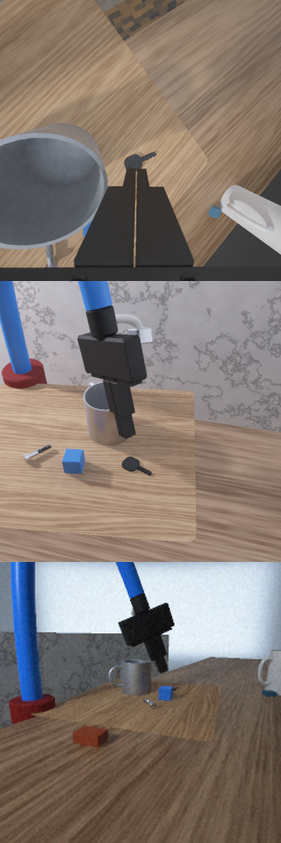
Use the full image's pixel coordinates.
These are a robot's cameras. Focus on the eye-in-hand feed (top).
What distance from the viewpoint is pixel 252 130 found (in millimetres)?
311

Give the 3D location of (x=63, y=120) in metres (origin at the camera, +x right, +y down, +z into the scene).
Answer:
(-0.093, -0.024, 0.149)

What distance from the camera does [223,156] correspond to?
285 millimetres

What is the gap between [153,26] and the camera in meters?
0.169

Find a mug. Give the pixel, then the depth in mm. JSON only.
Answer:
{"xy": [47, 185], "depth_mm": 149}

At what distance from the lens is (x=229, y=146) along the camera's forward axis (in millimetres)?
287

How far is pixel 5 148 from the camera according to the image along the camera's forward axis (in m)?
0.089

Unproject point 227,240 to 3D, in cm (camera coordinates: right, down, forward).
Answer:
(32.3, 37.4, 46.5)

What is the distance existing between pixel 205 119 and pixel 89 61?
0.214m

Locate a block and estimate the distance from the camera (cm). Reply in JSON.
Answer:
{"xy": [215, 211], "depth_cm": 29.5}

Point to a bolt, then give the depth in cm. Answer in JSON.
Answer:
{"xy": [50, 257], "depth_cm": 16.5}

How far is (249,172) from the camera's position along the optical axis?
344mm

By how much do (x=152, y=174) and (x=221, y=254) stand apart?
495 millimetres

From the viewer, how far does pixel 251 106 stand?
11.36 inches

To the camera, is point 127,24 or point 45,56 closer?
point 45,56

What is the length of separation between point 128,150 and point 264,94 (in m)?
0.359

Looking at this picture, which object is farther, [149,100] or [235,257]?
[235,257]

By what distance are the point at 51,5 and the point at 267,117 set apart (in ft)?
1.541

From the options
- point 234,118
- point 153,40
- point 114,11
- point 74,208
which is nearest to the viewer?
point 74,208

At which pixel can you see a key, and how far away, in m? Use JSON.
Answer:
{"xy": [137, 160], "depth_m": 0.196}

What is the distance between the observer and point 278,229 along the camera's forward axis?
22.5cm
